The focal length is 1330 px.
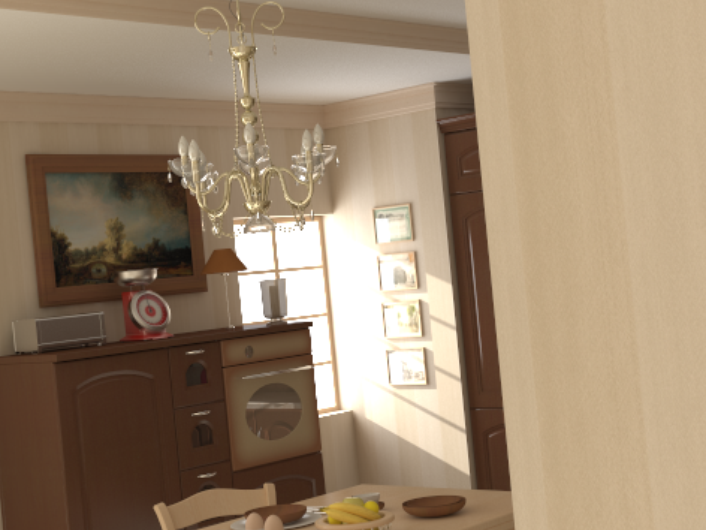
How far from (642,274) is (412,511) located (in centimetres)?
269

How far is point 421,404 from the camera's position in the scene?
7.06 metres

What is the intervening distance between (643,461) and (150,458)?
4371 mm

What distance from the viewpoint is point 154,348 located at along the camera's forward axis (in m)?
5.75

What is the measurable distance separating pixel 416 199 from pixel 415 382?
97 centimetres

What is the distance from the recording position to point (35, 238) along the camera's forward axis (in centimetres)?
591

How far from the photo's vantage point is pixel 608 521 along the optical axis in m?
1.60

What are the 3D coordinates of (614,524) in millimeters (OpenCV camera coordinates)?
(315, 313, 1595)

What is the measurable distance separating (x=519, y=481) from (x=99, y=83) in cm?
450

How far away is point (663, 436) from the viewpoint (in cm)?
154

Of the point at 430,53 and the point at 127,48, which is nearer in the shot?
the point at 127,48

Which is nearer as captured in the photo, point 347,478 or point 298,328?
point 298,328

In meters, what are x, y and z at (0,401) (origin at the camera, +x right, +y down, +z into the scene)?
(-1.50, 0.58, 5.65)

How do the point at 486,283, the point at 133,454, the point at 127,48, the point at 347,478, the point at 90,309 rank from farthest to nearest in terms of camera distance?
the point at 347,478, the point at 486,283, the point at 90,309, the point at 133,454, the point at 127,48

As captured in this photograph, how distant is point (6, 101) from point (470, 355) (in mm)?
2645

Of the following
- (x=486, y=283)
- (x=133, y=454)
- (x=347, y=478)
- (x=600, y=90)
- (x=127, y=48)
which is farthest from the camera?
(x=347, y=478)

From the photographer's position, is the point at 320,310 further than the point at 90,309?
Yes

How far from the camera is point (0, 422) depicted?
5663 mm

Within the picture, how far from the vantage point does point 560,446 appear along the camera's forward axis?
164cm

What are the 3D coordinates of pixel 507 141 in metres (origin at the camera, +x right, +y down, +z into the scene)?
(0.19, -0.15, 1.67)

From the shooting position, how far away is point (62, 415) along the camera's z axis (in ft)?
17.7

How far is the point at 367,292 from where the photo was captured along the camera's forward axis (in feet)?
23.9

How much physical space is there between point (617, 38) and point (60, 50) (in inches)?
148
